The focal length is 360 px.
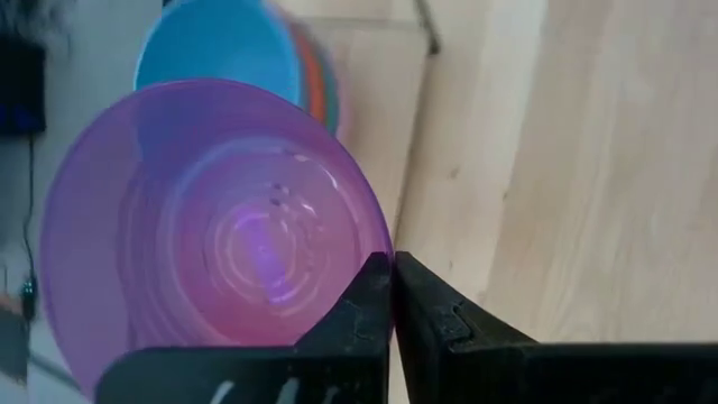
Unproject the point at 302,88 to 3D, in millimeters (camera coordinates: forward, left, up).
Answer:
(215, 35, 70)

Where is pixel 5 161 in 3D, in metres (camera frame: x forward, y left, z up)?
(1.948, 1.932, 0.243)

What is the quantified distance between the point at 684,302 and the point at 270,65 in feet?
1.208

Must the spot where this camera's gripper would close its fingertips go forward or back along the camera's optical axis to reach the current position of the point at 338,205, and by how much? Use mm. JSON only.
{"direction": "forward", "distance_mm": 41}

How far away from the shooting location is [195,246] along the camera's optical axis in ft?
0.527

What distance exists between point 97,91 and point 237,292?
2.024 meters

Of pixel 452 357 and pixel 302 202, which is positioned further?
pixel 302 202

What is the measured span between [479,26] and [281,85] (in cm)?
19.8

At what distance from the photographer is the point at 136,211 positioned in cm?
14.9

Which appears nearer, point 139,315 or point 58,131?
point 139,315

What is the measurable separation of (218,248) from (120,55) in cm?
192.4

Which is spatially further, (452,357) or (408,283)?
(408,283)

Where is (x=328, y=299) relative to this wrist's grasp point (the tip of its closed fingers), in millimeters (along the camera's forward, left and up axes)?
(43, 24, -20)

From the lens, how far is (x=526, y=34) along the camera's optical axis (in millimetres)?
319

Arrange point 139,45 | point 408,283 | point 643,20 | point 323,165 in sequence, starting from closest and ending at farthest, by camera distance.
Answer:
1. point 408,283
2. point 323,165
3. point 643,20
4. point 139,45

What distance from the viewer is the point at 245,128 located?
0.145 metres

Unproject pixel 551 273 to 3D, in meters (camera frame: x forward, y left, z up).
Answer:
(0.319, -0.167, -0.059)

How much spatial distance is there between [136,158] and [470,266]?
28.9 centimetres

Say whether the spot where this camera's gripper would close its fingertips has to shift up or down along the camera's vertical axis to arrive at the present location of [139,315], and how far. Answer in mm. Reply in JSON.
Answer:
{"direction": "down", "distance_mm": 27}

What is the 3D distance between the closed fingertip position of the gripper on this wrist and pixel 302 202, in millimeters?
61

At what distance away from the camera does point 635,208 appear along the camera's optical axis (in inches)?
11.62

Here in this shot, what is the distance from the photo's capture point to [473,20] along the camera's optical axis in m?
0.334

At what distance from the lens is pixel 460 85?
34.1 cm

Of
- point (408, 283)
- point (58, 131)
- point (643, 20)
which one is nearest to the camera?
point (408, 283)

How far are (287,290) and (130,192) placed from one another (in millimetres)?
75

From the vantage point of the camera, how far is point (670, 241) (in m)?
0.287

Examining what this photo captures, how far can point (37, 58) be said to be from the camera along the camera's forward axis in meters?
1.759
